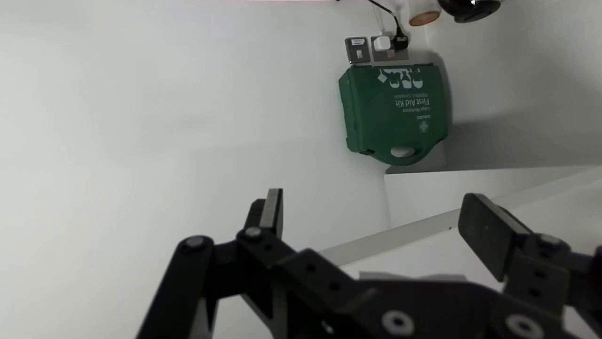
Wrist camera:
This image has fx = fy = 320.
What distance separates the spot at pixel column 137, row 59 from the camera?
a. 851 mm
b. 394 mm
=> a.
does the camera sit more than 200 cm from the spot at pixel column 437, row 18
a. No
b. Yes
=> a.
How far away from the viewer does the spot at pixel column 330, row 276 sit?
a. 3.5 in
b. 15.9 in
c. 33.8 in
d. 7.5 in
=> a.
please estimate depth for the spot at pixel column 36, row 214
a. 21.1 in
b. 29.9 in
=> b.
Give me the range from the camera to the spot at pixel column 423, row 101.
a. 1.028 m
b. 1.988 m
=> a.
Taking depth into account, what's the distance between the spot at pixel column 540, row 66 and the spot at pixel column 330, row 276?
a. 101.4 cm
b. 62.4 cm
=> a.
